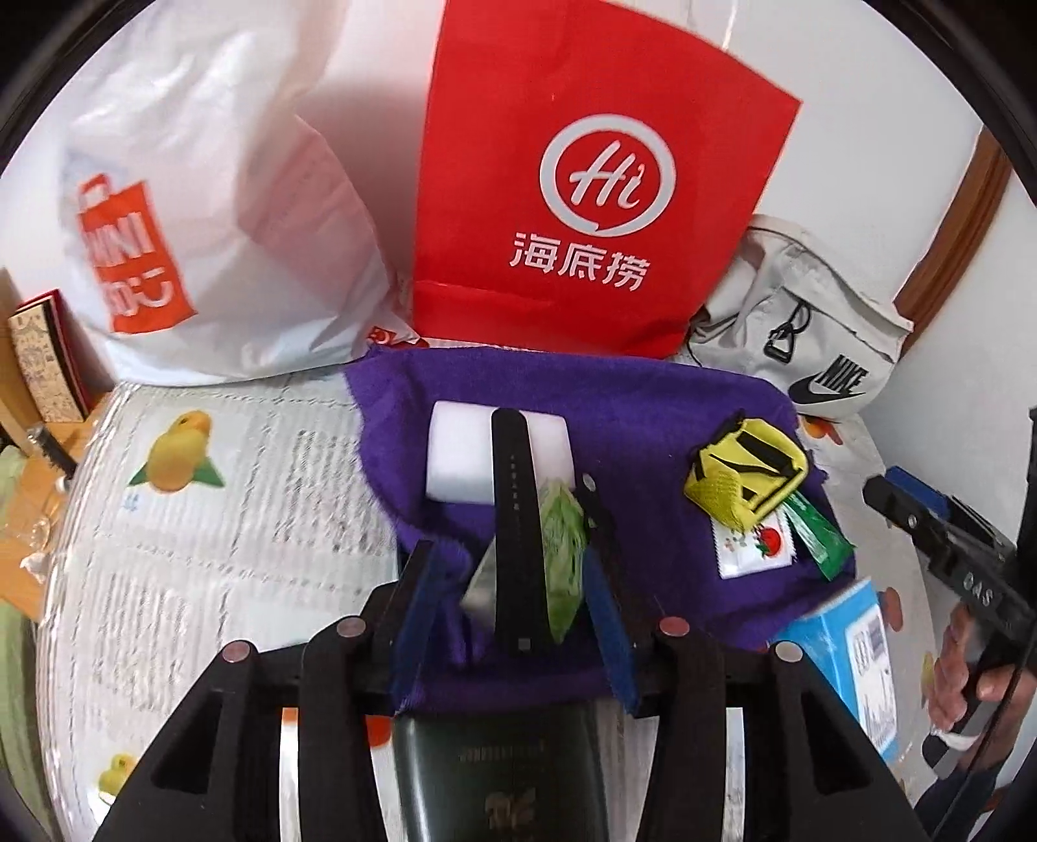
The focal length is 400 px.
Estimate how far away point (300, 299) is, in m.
0.198
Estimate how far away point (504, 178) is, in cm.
19.8
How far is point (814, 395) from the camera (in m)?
0.331
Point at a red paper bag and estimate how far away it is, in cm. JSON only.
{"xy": [584, 182], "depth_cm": 19.9}
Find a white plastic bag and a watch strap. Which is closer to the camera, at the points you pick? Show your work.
White plastic bag: at (214, 214), depth: about 11.6 cm
Watch strap: at (516, 519), depth: about 18.0 cm
Depths: 11.6 < 18.0
Closer: white plastic bag
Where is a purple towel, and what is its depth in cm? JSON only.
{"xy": [649, 415], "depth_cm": 30.1}
